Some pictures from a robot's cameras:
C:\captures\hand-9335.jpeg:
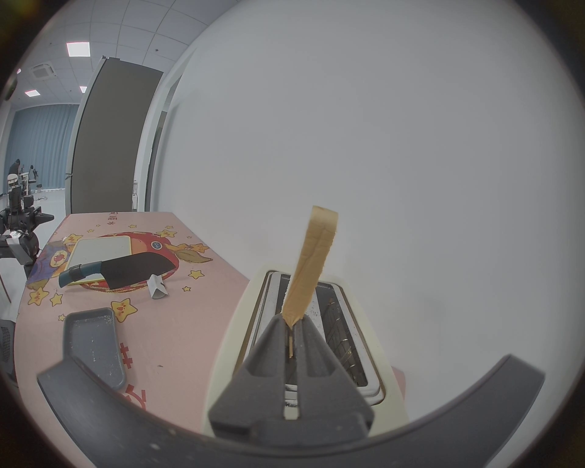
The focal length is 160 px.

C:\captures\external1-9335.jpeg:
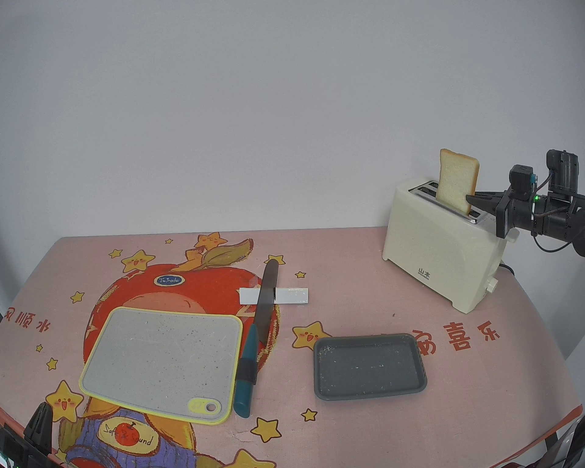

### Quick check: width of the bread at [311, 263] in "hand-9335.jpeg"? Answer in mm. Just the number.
11

